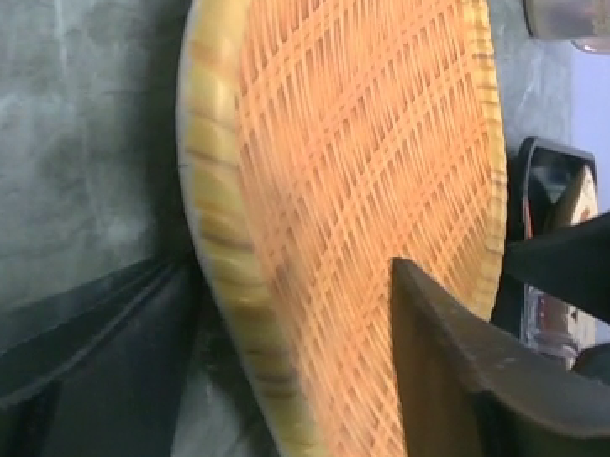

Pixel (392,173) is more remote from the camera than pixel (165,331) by 10.3 cm.
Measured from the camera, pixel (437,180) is 26.7 cm away.
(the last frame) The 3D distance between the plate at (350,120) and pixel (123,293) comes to 10.1 cm.
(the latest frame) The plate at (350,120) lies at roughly 19.5 cm from the camera.
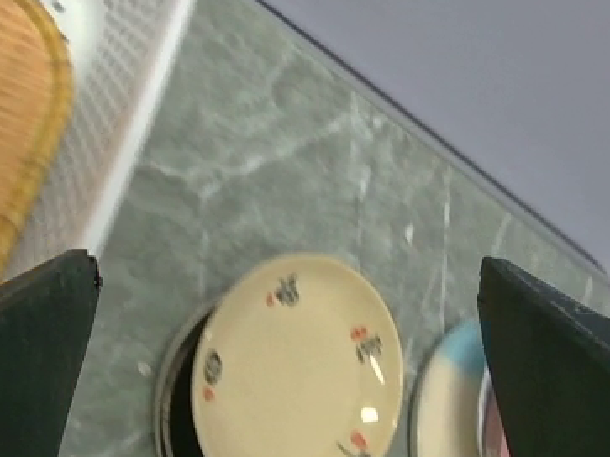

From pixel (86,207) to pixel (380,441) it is 24.5 cm.
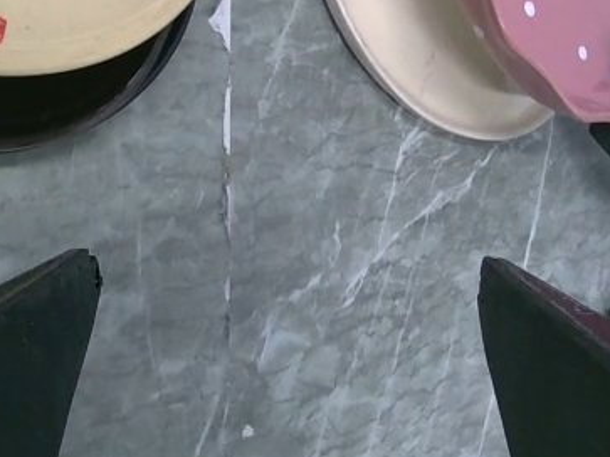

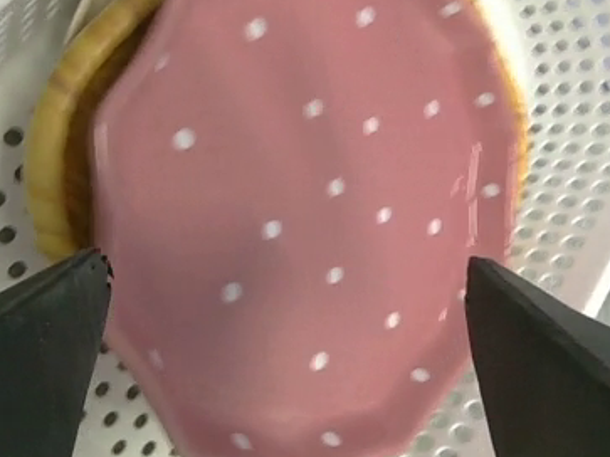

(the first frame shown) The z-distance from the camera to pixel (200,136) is 11.6 cm.
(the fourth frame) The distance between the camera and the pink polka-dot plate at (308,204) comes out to 23.2 cm.
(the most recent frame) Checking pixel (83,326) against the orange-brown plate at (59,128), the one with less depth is pixel (83,326).
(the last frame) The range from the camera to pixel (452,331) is 28.6 cm.
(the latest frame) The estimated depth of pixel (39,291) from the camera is 11.7 cm.
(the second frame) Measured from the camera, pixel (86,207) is 29.5 cm away.
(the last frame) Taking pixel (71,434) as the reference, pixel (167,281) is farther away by 7.1 cm.
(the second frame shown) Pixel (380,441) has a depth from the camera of 42.8 cm.
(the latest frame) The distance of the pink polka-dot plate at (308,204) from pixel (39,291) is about 12.6 cm.
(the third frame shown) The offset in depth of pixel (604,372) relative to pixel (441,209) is -24.0 cm.
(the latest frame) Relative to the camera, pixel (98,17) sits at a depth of 18.5 cm.
